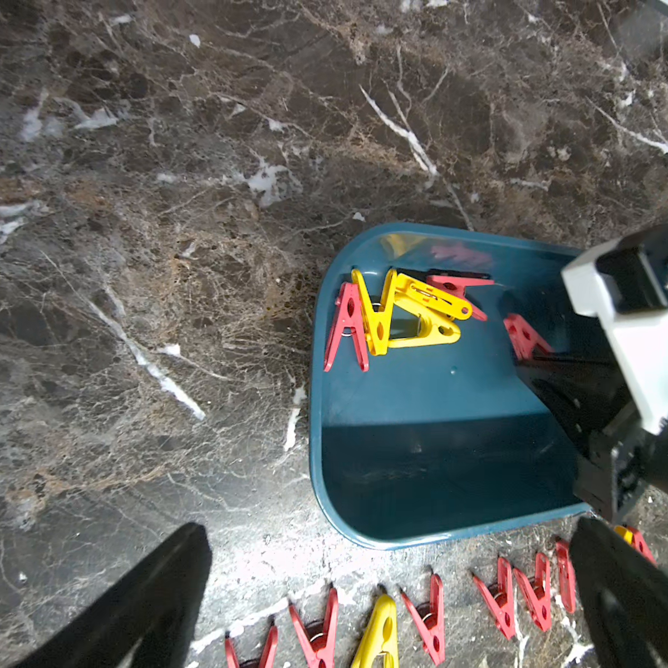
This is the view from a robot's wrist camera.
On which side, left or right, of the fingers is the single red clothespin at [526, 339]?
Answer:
right
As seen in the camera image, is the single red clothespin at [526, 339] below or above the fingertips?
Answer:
above
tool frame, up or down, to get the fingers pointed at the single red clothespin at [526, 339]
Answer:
down
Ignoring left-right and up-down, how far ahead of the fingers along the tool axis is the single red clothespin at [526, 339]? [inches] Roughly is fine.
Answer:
8
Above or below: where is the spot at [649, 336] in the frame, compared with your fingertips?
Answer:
above
